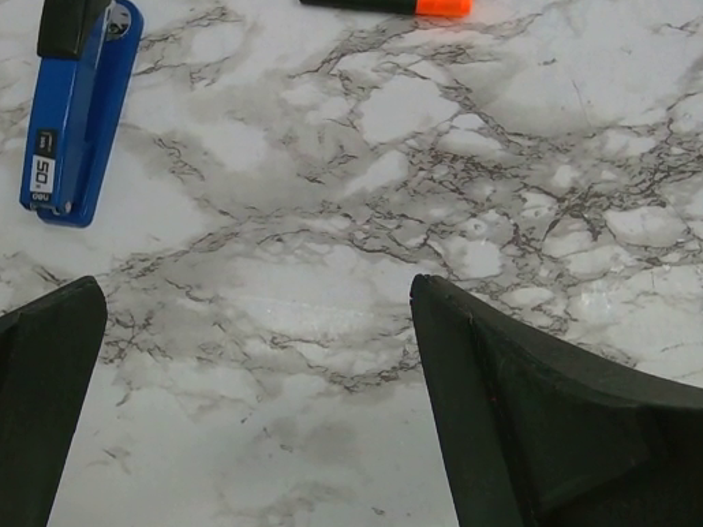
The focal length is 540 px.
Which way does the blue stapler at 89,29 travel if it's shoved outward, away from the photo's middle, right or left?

Left.

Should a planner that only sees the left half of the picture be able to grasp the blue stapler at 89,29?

Yes.

